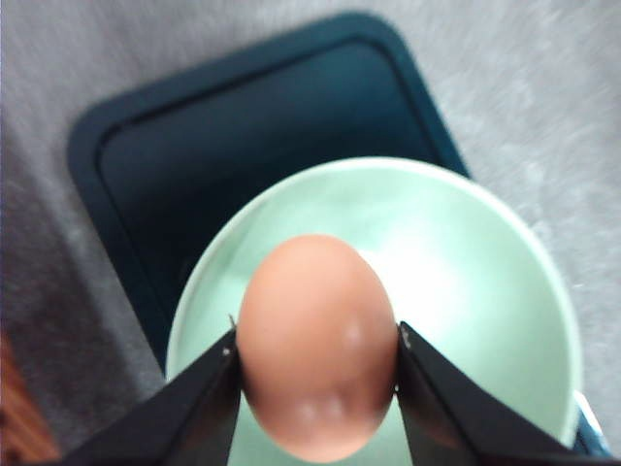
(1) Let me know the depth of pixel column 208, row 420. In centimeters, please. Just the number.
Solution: 9.0
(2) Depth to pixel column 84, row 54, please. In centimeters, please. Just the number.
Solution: 19.6
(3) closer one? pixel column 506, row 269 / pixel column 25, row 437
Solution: pixel column 25, row 437
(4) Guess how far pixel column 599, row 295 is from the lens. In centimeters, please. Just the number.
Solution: 22.5
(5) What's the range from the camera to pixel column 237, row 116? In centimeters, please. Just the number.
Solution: 20.1
